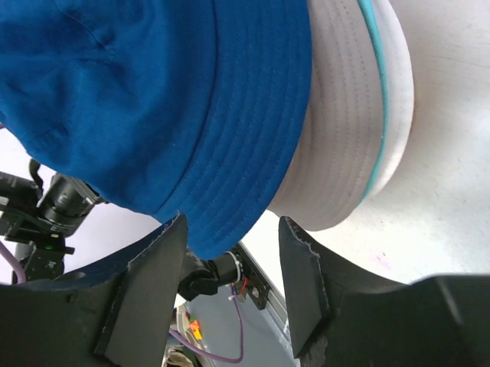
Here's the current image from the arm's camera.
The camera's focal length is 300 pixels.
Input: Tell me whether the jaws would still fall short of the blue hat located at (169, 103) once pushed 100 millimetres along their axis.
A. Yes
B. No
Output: B. No
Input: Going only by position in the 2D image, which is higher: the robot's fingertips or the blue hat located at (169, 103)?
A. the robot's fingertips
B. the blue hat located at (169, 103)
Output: B. the blue hat located at (169, 103)
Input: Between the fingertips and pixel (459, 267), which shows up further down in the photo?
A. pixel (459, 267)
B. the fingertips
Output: A. pixel (459, 267)
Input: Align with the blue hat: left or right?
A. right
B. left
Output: B. left
